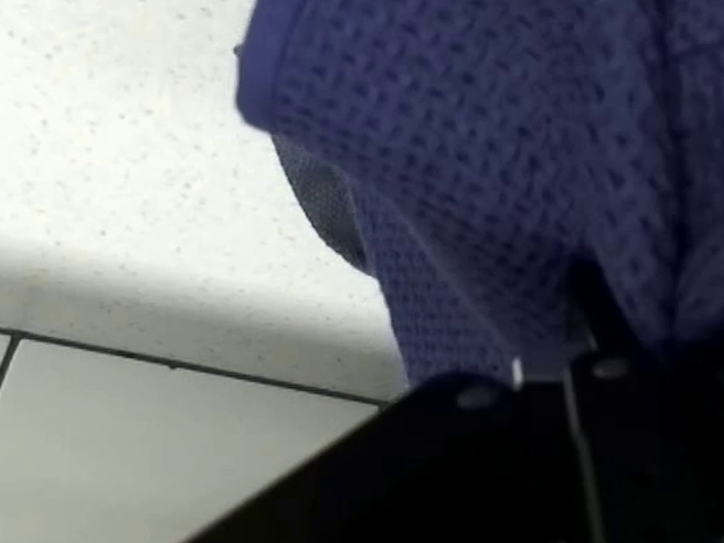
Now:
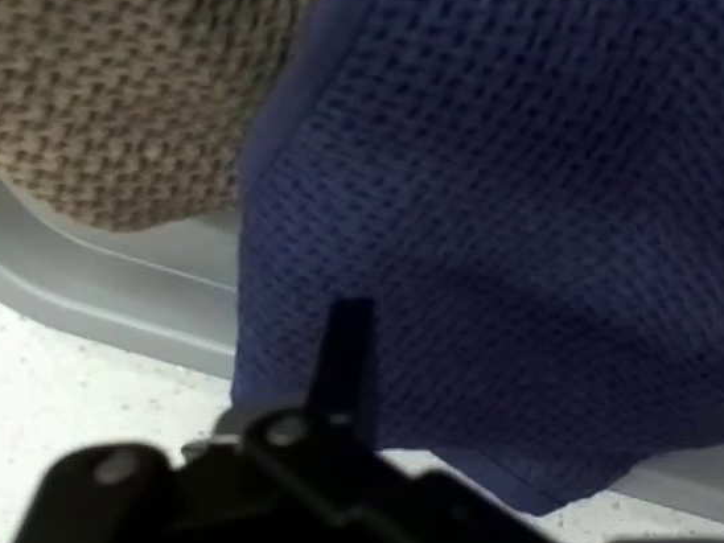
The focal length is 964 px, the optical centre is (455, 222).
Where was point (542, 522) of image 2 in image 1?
hidden
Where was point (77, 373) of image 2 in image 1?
out of view
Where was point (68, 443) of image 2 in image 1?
[131, 52]
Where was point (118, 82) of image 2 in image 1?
out of view
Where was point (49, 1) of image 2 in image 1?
out of view
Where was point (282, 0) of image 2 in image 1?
out of view
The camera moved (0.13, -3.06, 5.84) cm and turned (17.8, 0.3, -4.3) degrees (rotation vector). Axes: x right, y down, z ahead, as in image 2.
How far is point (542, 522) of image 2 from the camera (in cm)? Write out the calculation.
In image 1: hidden, so can't triangulate
Depth: about 31.7 cm
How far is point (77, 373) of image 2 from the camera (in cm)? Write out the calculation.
In image 1: out of view, so can't triangulate
Depth: about 29.9 cm
